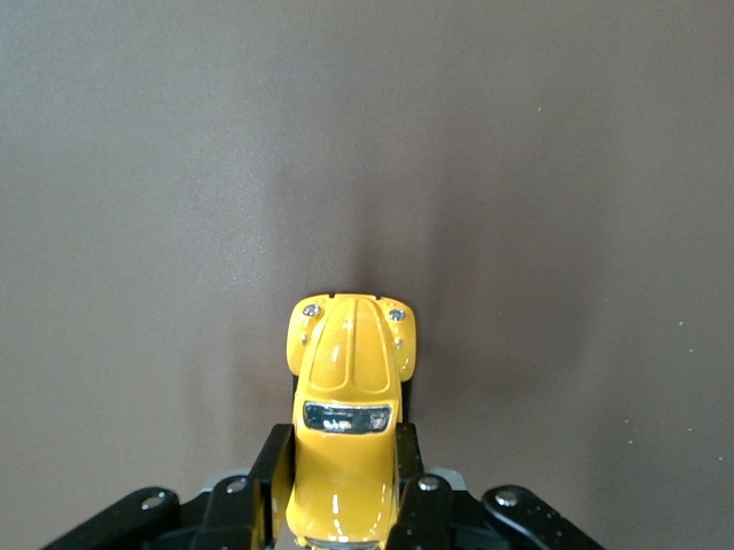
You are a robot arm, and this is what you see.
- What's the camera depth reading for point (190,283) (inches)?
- 6.9 inches
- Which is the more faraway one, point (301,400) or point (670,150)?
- point (670,150)
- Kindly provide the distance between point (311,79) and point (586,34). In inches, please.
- 4.2 inches
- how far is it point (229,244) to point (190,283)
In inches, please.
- 0.9 inches
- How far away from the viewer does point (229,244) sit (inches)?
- 6.8 inches
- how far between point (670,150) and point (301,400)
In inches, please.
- 6.8 inches
